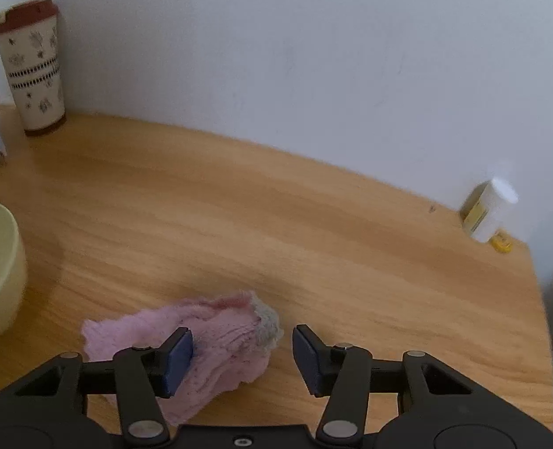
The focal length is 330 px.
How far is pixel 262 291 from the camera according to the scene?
0.799 feet

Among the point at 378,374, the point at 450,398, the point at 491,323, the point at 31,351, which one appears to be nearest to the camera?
the point at 450,398

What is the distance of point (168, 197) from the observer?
0.297 metres

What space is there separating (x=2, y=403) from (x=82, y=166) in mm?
326

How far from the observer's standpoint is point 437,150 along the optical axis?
0.316m

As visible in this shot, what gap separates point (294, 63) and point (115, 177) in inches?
8.42

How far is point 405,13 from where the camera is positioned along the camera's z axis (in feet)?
0.757

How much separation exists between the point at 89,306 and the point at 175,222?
0.343 ft

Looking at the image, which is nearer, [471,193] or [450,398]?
[450,398]

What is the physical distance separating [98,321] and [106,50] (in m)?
0.323

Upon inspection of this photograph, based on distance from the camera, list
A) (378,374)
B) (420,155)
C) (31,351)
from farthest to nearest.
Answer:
1. (420,155)
2. (31,351)
3. (378,374)

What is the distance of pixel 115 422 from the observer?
157 millimetres

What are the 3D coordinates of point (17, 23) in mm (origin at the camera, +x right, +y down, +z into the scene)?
(-274, -236, 222)

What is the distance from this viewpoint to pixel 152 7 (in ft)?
0.906

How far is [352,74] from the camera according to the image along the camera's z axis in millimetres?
291

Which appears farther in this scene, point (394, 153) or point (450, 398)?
point (394, 153)

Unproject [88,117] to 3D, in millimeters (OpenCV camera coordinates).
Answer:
(-256, -156, 383)

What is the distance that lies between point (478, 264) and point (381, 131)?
17.5 centimetres

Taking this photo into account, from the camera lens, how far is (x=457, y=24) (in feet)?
0.722

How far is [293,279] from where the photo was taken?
0.256m

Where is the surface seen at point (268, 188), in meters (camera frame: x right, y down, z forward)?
(-0.008, -0.035, 0.325)

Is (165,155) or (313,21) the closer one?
(313,21)

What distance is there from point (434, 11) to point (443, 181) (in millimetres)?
189
